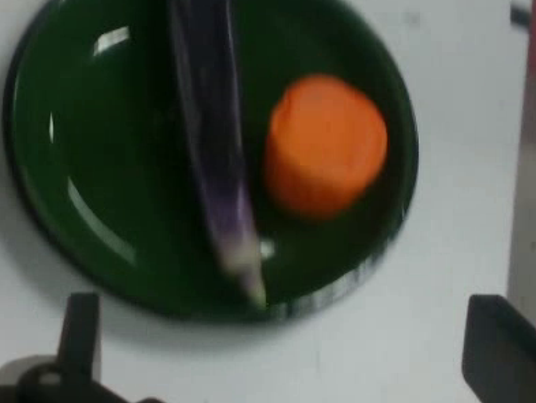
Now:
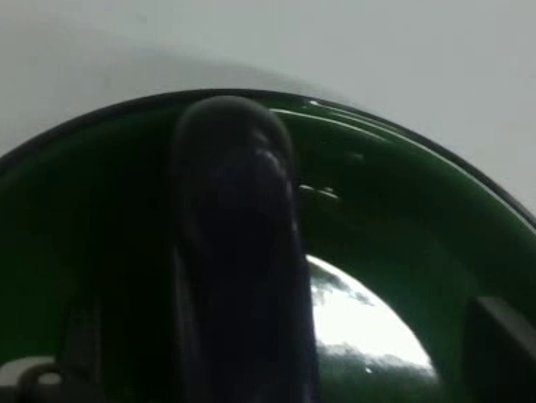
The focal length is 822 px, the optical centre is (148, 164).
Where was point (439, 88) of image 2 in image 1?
out of view
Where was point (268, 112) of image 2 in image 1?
out of view
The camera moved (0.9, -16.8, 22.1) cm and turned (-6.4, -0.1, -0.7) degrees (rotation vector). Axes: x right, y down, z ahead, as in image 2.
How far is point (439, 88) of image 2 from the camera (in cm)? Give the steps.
Match in image 1: out of view, so can't triangulate
Estimated depth ≈ 28.8 cm
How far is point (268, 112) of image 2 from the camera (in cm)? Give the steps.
Match in image 1: out of view, so can't triangulate
Estimated depth ≈ 24.3 cm
